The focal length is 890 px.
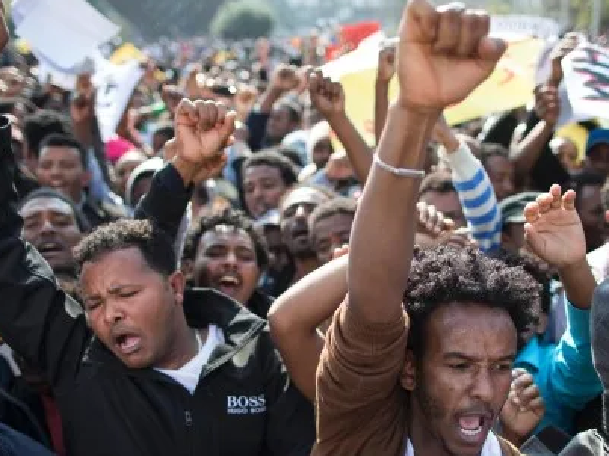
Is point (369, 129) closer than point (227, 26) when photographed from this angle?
Yes

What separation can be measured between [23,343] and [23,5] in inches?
233

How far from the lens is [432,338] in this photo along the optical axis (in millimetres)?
1804

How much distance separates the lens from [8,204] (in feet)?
7.49

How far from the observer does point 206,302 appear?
2653 mm

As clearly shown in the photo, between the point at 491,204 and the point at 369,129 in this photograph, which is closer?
the point at 491,204

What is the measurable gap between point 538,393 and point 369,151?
165cm

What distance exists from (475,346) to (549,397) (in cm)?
94

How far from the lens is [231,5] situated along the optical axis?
75.0 metres

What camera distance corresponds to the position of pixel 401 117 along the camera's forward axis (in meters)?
1.48

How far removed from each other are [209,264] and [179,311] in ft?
2.84

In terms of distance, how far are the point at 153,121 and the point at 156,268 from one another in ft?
29.0

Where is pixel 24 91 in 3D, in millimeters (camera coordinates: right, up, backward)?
(-3208, 1572, -10386)

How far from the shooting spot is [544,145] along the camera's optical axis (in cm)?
517

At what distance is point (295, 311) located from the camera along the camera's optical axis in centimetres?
192

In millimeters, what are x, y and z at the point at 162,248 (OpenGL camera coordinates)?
(-408, -59, -2576)

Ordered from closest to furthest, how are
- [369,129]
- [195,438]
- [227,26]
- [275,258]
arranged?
[195,438], [275,258], [369,129], [227,26]

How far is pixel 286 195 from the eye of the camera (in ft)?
15.7

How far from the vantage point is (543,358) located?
8.95 feet

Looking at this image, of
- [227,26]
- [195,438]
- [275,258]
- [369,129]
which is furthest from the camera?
[227,26]

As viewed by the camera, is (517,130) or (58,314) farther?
(517,130)

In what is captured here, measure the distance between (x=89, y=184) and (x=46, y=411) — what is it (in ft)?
9.98

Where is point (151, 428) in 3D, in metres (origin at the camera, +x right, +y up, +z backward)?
(-0.39, -0.51, -2.28)
